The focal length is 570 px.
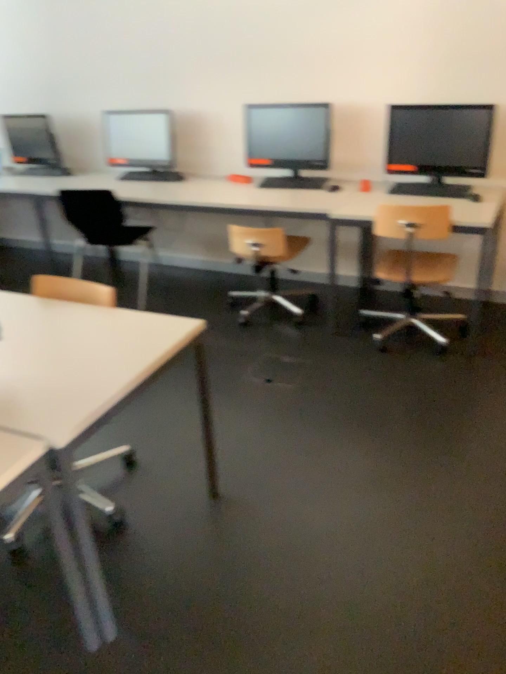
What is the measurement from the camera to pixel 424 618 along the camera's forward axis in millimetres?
1669

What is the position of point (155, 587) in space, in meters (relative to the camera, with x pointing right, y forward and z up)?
(-0.31, 1.81, -0.82)

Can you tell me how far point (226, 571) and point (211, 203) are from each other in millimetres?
2220

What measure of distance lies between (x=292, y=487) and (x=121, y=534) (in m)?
0.66

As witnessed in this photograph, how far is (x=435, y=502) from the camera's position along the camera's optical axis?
2.09 meters

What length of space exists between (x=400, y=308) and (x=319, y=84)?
1.53 m

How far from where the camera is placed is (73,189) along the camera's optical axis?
3.60m

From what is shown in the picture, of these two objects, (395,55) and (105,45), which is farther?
(105,45)

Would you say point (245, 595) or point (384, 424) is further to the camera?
point (384, 424)

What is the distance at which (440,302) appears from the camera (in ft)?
12.1

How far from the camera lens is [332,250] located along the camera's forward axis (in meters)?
3.98

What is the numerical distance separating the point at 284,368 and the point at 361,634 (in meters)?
1.58

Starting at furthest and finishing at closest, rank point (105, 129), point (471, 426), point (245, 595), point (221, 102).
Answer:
point (105, 129)
point (221, 102)
point (471, 426)
point (245, 595)

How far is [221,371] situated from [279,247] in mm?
899

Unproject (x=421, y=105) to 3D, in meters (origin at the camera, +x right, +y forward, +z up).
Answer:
(0.98, 3.30, 1.30)

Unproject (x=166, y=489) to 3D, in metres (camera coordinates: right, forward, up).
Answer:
(-0.34, 2.23, -0.63)

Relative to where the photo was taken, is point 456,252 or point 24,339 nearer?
point 24,339

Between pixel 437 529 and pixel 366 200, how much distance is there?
1.80m

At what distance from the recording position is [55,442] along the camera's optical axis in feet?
4.44

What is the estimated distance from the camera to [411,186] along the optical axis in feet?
10.8

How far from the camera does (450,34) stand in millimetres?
3184

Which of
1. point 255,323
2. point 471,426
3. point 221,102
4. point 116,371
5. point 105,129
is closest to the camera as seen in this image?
point 116,371

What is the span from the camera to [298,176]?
12.4 feet
